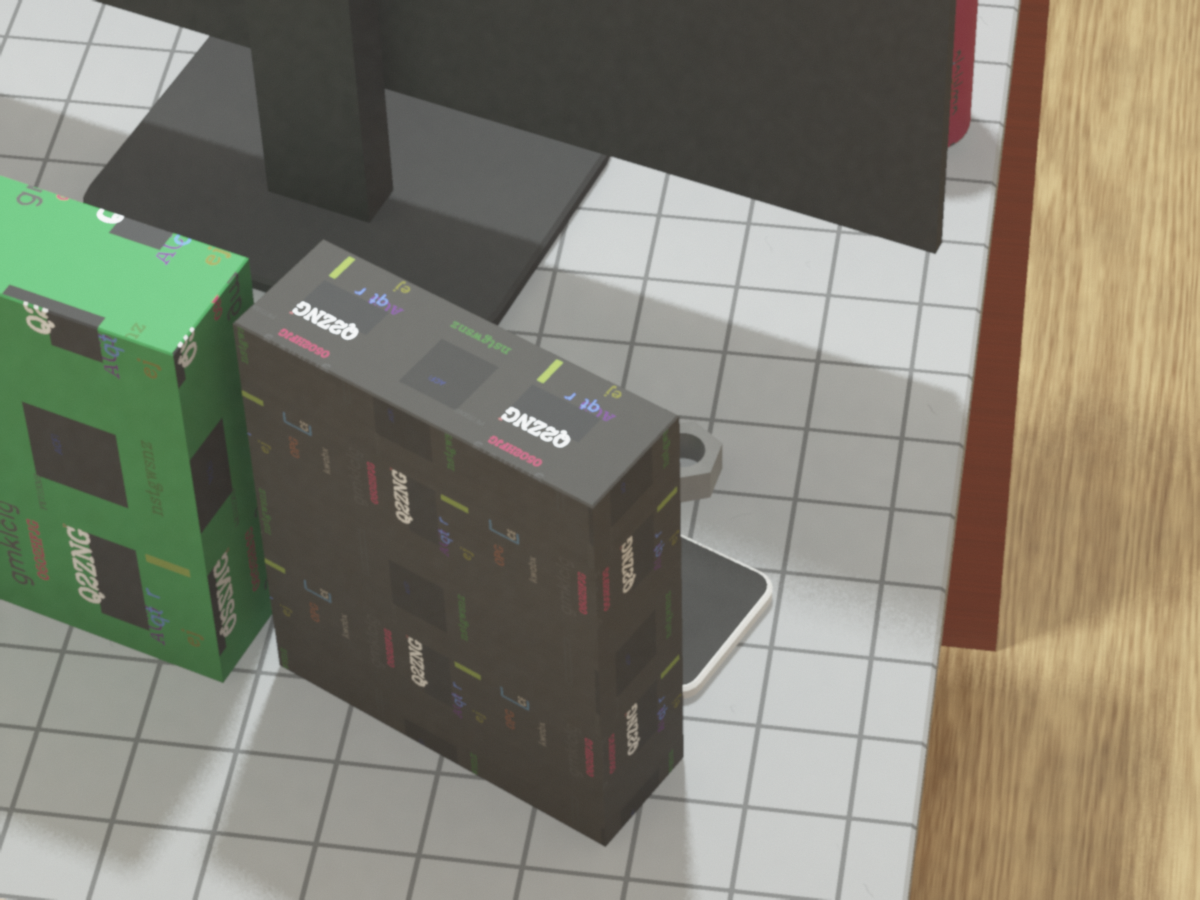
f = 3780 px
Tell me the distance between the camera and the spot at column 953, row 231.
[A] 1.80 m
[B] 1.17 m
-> A
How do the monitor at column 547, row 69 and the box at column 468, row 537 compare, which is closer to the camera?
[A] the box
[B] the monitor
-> A
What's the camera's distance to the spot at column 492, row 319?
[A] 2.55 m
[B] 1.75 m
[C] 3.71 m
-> B
